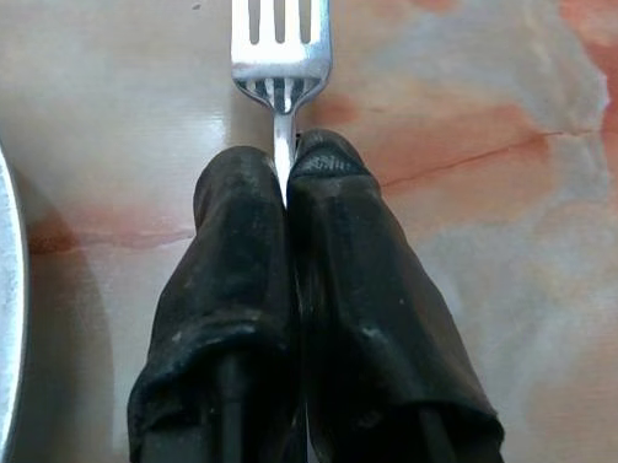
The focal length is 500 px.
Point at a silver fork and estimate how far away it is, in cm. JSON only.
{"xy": [283, 75], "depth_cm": 12.3}
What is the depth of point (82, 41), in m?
0.141
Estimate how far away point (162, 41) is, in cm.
14.2
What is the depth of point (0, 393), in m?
0.073
